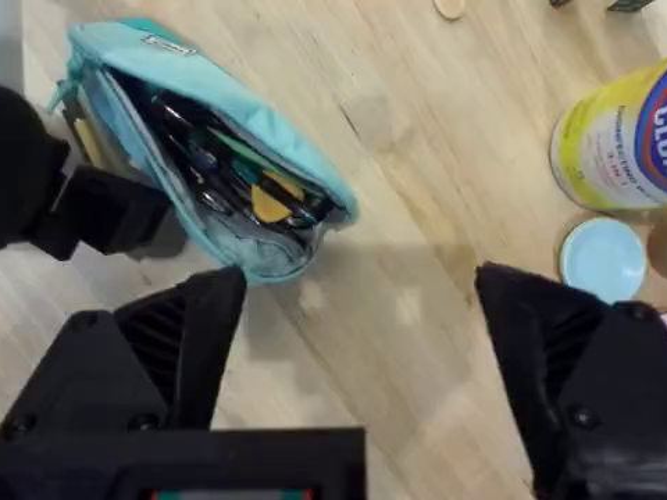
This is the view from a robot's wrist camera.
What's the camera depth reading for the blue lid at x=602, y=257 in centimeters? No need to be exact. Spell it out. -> Forty-four centimetres
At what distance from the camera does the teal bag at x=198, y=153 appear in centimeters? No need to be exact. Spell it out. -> Thirty-eight centimetres
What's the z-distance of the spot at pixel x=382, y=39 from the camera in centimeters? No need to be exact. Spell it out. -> Forty-three centimetres
